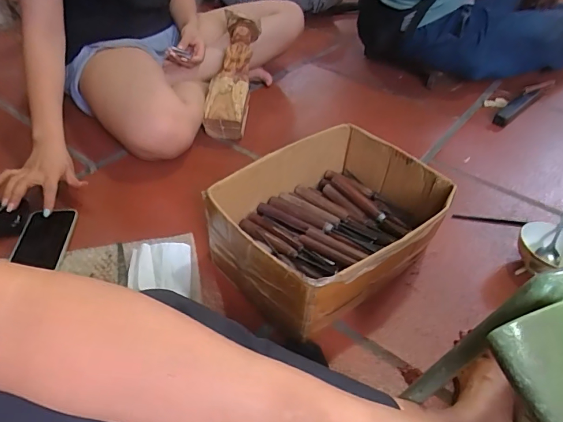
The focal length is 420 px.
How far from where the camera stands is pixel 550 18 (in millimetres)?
1067

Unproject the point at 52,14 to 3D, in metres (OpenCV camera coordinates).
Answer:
(-0.433, -0.372, 0.791)

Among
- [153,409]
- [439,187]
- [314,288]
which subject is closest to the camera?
[153,409]

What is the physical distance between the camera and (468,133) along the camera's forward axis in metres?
1.023

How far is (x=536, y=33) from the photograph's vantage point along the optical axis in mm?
1075

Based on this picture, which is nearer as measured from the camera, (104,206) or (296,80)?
(104,206)

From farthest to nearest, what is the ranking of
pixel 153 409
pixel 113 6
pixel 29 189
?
pixel 113 6 → pixel 29 189 → pixel 153 409

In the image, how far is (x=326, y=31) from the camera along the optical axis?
1.451 metres

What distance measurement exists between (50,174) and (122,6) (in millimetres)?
409

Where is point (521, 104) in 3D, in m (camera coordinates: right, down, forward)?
(0.629, -0.279, 1.094)

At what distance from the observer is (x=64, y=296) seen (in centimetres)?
23.9

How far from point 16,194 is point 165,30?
54.0 centimetres

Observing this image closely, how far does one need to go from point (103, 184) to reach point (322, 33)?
94.8cm

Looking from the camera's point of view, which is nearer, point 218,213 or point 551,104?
point 218,213

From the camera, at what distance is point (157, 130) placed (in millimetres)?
772

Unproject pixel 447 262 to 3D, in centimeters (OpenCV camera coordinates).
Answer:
(28.7, 8.8, 72.3)

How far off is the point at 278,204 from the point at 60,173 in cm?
39.9

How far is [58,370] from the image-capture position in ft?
0.749

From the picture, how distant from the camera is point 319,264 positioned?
61.8 centimetres

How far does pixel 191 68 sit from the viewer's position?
1022 millimetres

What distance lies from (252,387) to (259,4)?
1120 millimetres

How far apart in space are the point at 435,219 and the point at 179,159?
1.794ft

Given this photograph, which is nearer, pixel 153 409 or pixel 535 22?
pixel 153 409
